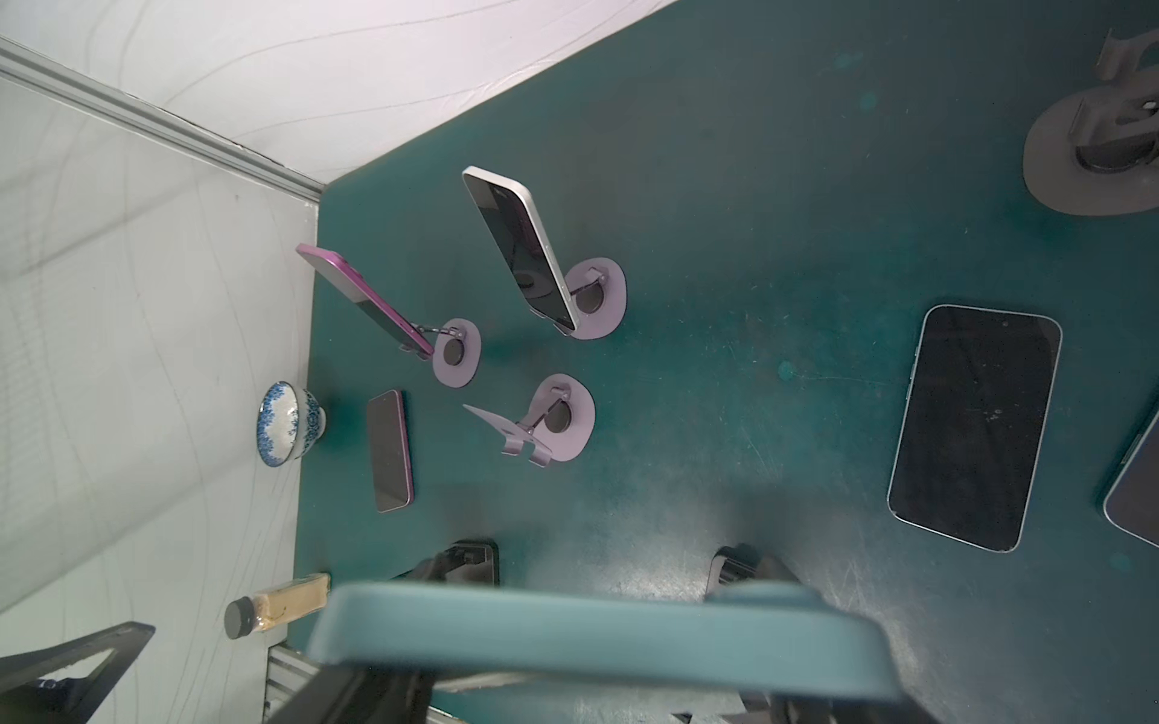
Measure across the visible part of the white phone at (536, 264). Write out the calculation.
Actual size ≈ 15.0 cm
Opposite edges: (488, 171), (572, 332)
Apparent size = √((572 − 488)² + (332 − 171)²) = 182 px
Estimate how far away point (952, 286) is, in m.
0.295
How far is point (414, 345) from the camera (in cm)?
45.6
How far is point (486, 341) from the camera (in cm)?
51.3
